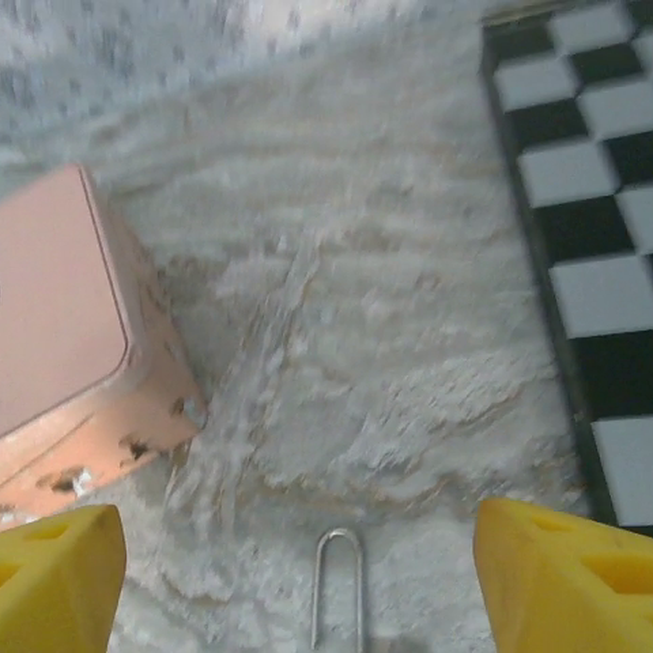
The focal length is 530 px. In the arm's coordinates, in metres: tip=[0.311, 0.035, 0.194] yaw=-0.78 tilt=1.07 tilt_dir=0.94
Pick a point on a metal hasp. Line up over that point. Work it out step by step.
Metal hasp: at (344, 533)
Where the gripper would land: (412, 625)
Gap right in the image ≈ -0.027 m
Gap up in the image ≈ 0.041 m
Image right, in the arm's axes = (cos(yaw), sin(yaw)) = (cos(-0.78), sin(-0.78)) = (0.711, -0.703)
Image up, in the arm's axes = (-sin(yaw), cos(yaw)) = (0.703, 0.711)
Move = gap right · image right + gap up · image up = -0.027 · (0.711, -0.703) + 0.041 · (0.703, 0.711) = (0.010, 0.048) m
New position = tip + move = (0.311, 0.035) + (0.010, 0.048) = (0.321, 0.083) m
Length of the move = √(0.010² + 0.048²) = 0.049 m
Lined up before moving (within 0.02 m)? 0.049 ≥ 0.02, so no
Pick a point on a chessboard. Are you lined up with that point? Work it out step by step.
Chessboard: at (608, 89)
Where the gripper would land: (412, 625)
Gap right in the image ≈ 0.156 m
Gap up in the image ≈ 0.259 m
Image right, in the arm's axes = (cos(yaw), sin(yaw)) = (cos(-0.78), sin(-0.78)) = (0.711, -0.703)
Image up, in the arm's axes = (-sin(yaw), cos(yaw)) = (0.703, 0.711)
Move = gap right · image right + gap up · image up = 0.156 · (0.711, -0.703) + 0.259 · (0.703, 0.711) = (0.293, 0.074) m
New position = tip + move = (0.311, 0.035) + (0.293, 0.074) = (0.604, 0.109) m
Length of the move = √(0.293² + 0.074²) = 0.302 m
Lined up (within 0.02 m)? 0.302 ≥ 0.02, so no
